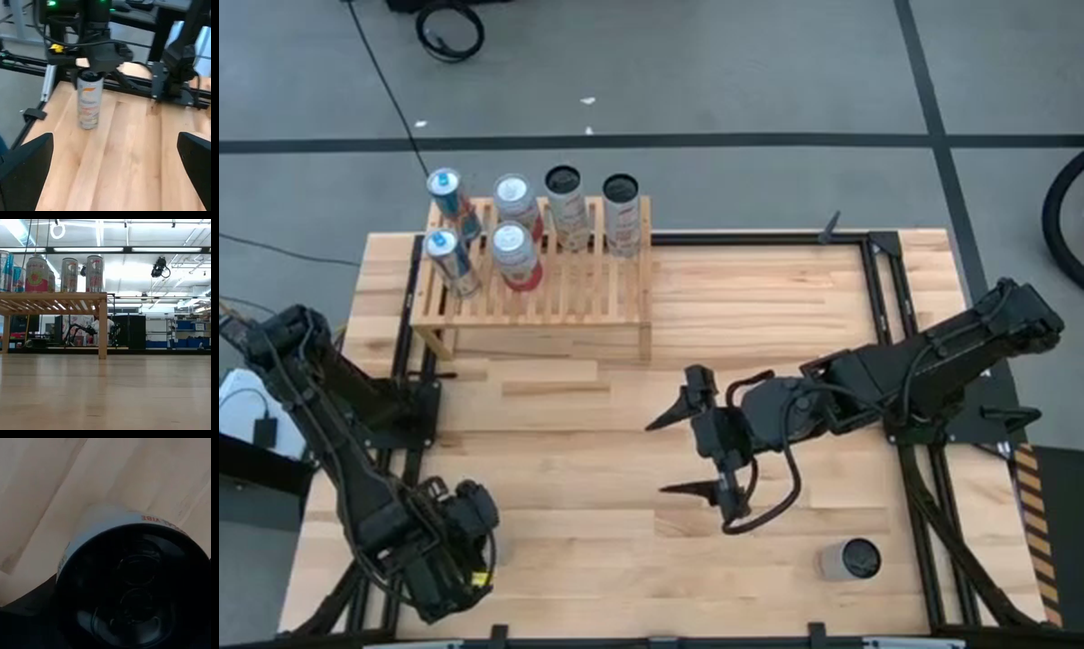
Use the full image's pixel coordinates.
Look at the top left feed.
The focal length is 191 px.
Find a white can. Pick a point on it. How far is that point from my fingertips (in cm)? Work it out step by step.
Where the fingertips would meet: at (117, 138), depth ≈ 10.9 cm
White can: at (88, 102), depth ≈ 44.1 cm
Forward = object depth - fingertip depth = 44.1 - 10.9 = 33.2 cm
Right of the fingertips ≈ -3.5 cm
Down from the fingertips ≈ -2.6 cm
Straight-line distance = sqrt(forward^2 + right^2 + down^2) = sqrt(33.2^2 + (-3.5)^2 + (-2.6)^2) = 33.5 cm
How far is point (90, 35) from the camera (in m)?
0.337
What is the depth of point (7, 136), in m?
1.375
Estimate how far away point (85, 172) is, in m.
0.418
